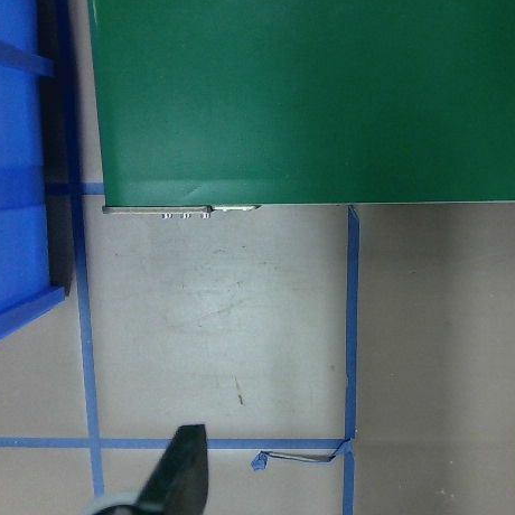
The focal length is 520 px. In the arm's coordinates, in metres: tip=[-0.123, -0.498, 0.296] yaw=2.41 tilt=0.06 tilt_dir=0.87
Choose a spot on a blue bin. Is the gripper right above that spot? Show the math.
Blue bin: at (11, 291)
Where the gripper would land: (343, 256)
Offset right in the picture ~ -0.252 m
Offset up in the picture ~ -0.013 m
Picture right, in the arm's axes = (cos(yaw), sin(yaw)) = (cos(2.41), sin(2.41)) = (-0.744, 0.668)
Picture up, in the arm's axes = (-sin(yaw), cos(yaw)) = (-0.668, -0.744)
Move = offset right * picture right + offset up * picture up = -0.252 * (-0.744, 0.668) + (-0.013) * (-0.668, -0.744) = (0.196, -0.159) m
New position = tip + move = (-0.123, -0.498) + (0.196, -0.159) = (0.073, -0.657) m
Distance to move = sqrt(0.196**2 + (-0.159)**2) = 0.252 m
Lined up (within 0.02 m)? 0.252 >= 0.02, so no
